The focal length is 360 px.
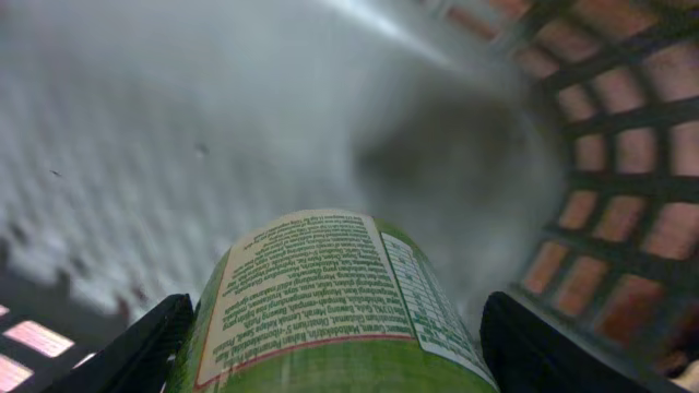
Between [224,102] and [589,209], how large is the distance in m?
0.184

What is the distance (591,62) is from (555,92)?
2.0 centimetres

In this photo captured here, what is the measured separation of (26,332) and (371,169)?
18.6cm

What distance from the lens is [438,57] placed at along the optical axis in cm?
18.4

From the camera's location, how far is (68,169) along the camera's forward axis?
0.619ft

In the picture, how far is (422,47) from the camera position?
7.22 inches

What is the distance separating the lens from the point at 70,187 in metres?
0.189

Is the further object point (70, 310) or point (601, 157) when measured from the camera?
point (70, 310)

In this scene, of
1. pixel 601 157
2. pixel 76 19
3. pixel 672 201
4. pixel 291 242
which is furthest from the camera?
pixel 76 19

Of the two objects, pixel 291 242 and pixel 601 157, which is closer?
pixel 291 242

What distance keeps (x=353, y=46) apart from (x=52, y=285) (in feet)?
0.679

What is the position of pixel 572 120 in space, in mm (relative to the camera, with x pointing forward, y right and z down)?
(169, 109, -36)

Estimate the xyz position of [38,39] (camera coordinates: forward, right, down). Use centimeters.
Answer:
(18.4, -16.1, -8.2)

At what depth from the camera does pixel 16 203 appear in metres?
0.192

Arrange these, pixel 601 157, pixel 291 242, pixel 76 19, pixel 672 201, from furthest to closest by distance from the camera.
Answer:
pixel 76 19
pixel 601 157
pixel 672 201
pixel 291 242

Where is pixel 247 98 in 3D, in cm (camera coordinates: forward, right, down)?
(18.6, -5.2, -5.1)

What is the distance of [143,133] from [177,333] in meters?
0.143

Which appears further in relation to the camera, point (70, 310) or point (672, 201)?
point (70, 310)

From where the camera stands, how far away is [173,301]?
0.082 metres

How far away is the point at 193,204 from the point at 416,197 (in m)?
0.120

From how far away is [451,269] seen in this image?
19.7 cm

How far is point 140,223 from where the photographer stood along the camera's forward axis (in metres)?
0.190

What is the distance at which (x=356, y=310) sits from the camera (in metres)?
0.065
